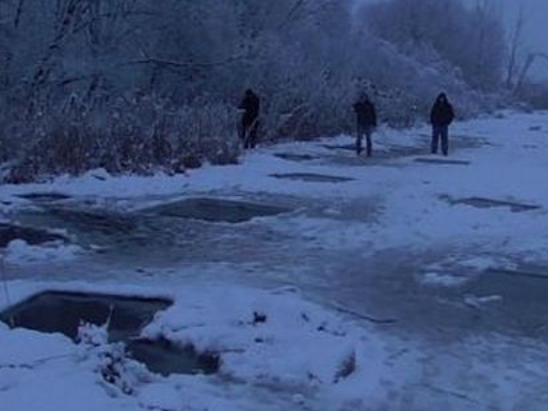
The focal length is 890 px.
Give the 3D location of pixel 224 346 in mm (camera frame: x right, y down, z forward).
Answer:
(-318, 917, 5877)

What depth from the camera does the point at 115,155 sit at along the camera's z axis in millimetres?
16169

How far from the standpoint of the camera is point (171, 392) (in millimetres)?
4975

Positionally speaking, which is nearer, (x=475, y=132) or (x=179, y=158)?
(x=179, y=158)

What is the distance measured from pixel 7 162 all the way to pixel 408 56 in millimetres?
46146

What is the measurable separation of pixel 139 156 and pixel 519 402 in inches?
479

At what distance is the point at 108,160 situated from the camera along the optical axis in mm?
16118

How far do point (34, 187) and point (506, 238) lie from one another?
7.28m

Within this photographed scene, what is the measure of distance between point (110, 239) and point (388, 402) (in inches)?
218

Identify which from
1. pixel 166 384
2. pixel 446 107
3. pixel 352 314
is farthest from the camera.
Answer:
pixel 446 107

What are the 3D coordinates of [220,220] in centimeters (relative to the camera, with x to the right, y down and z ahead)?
(-70, 20, 1184)

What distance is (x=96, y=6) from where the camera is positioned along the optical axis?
79.4ft

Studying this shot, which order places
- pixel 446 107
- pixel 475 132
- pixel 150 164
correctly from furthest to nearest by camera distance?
pixel 475 132 → pixel 446 107 → pixel 150 164

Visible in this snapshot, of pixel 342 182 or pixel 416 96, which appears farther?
pixel 416 96

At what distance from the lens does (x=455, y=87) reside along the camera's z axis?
60178 millimetres

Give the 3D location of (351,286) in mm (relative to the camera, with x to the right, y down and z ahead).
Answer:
(708, 737, 8113)

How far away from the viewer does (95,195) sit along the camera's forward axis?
13.7 m

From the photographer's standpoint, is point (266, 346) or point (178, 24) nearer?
point (266, 346)

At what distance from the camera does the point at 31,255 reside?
885 centimetres

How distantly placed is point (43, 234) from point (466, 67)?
69565mm

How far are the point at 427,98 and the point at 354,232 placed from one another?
3948 cm

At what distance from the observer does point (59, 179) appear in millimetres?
14762

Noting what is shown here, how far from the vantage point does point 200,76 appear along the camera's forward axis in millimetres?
27807
